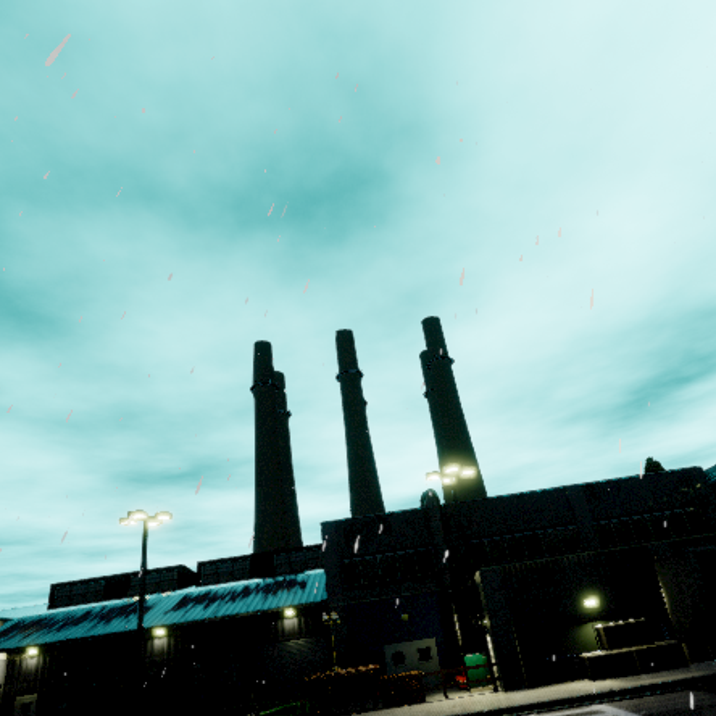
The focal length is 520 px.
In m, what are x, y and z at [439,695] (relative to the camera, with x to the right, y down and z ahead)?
(4.08, 17.02, 24.23)

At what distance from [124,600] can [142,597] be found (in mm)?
18595

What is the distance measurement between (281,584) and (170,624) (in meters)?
7.90

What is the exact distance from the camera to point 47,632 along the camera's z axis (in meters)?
33.2

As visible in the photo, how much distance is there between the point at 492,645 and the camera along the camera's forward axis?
71.7ft

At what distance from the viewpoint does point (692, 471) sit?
106ft

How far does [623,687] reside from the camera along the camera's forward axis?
55.4ft

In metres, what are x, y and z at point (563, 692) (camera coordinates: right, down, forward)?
(7.69, 12.65, 18.05)

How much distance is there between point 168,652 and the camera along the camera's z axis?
35.9 m

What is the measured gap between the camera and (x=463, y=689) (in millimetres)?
24806

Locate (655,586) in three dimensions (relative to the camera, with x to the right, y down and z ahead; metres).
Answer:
(13.53, 10.57, 22.23)

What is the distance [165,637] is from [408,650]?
62.1ft

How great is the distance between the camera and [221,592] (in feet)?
119

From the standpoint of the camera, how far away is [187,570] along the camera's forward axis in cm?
4253

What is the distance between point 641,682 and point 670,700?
274 centimetres

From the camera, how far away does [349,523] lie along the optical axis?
106 ft

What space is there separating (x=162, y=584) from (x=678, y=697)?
37672mm

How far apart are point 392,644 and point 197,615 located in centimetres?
1277
